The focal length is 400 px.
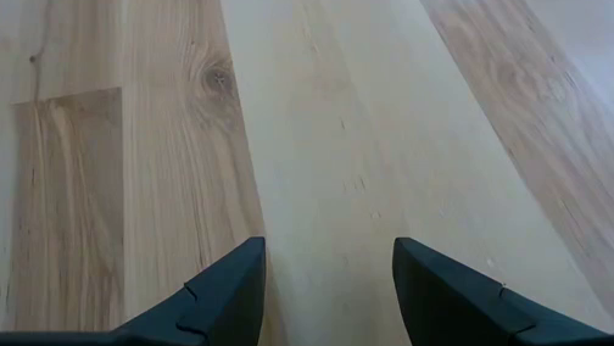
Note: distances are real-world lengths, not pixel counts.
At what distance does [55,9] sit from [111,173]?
0.085 m

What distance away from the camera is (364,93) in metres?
0.138

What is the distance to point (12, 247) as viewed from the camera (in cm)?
10.0

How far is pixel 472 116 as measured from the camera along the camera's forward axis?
0.135 meters

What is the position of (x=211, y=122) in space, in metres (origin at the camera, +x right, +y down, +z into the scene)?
(-0.032, -0.017, 0.130)

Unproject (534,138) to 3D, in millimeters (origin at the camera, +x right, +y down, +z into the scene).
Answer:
(74, -11, 131)

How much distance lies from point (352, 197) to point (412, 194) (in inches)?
0.71

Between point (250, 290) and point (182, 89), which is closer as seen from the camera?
point (250, 290)

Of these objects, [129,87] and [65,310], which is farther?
[129,87]

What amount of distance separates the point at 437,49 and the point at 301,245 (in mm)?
93

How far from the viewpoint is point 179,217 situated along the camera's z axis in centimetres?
11.3

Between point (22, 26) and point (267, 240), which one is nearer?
point (267, 240)

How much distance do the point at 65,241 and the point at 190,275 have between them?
3.4cm

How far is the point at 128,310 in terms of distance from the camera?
92mm

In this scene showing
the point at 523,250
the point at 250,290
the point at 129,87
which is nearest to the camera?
the point at 250,290

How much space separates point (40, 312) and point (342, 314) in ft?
0.243

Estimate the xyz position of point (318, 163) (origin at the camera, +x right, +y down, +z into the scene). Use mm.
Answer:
(3, -3, 123)

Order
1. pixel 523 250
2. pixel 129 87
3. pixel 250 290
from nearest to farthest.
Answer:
pixel 250 290, pixel 523 250, pixel 129 87

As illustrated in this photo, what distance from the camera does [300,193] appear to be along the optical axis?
0.387 ft

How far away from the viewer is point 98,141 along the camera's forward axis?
0.125m

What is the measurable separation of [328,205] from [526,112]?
7.7 centimetres

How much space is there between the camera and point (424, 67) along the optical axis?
0.145 metres

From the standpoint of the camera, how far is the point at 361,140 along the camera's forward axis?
0.129 metres
